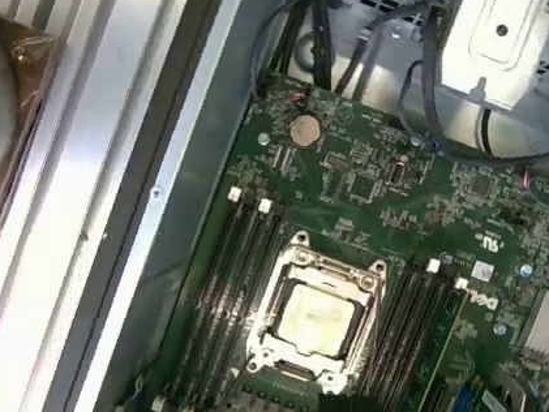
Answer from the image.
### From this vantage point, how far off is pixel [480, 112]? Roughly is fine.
350 millimeters

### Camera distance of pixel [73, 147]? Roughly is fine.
385 millimeters

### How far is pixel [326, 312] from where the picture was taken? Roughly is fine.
341 millimeters

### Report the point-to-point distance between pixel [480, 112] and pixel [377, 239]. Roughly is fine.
115 millimeters

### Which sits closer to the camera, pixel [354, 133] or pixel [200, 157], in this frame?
pixel [200, 157]

